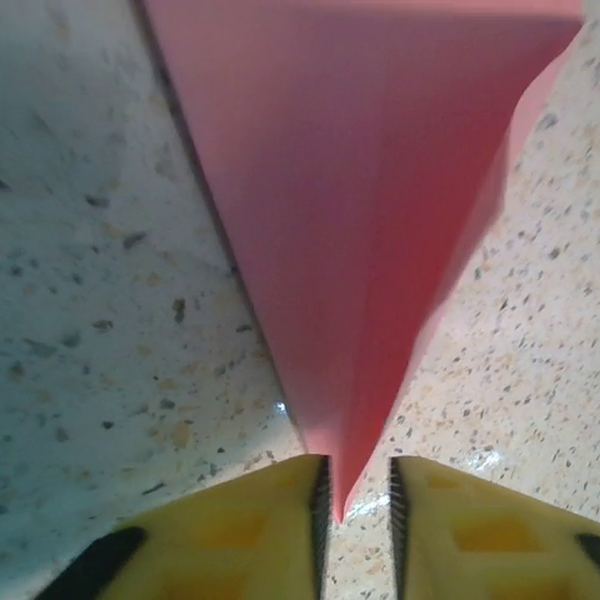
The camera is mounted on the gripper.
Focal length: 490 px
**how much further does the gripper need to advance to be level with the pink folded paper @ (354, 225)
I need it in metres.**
0.028m

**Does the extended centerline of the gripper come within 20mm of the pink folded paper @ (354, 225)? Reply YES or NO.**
NO

